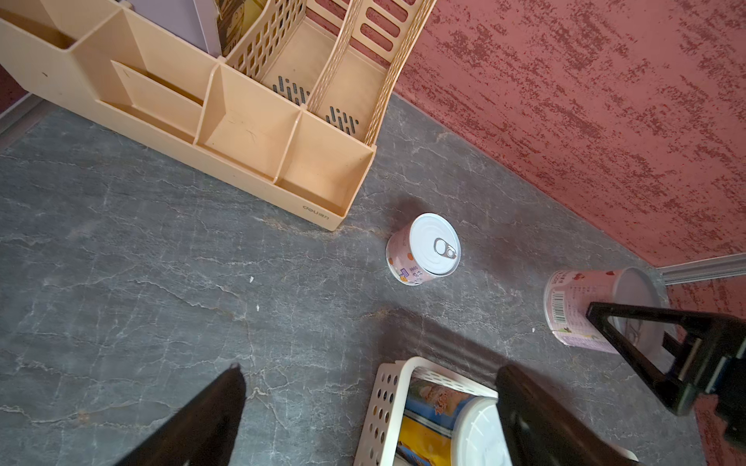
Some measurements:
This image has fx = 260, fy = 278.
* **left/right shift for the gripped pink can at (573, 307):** 19.2 cm right
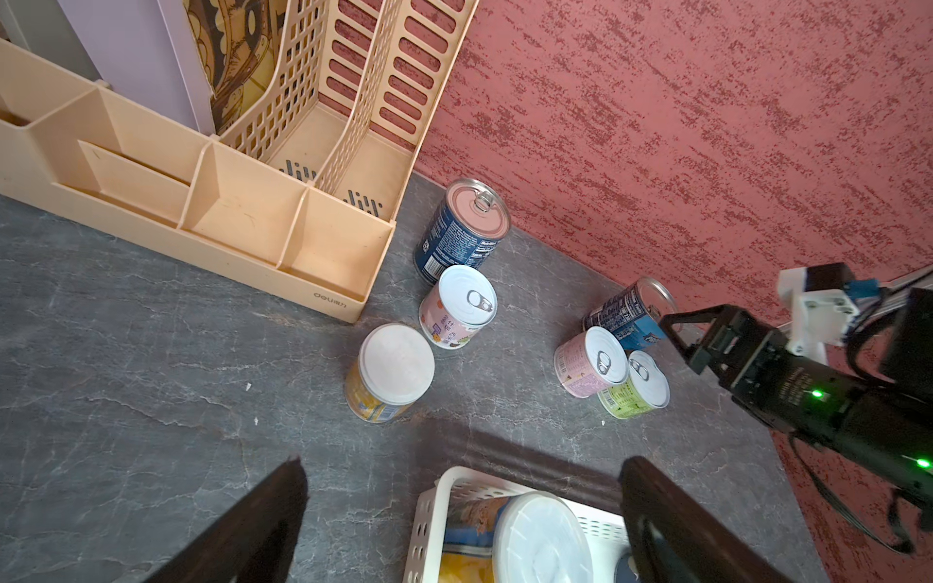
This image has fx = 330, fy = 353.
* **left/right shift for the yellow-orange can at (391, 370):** 5.9 cm left
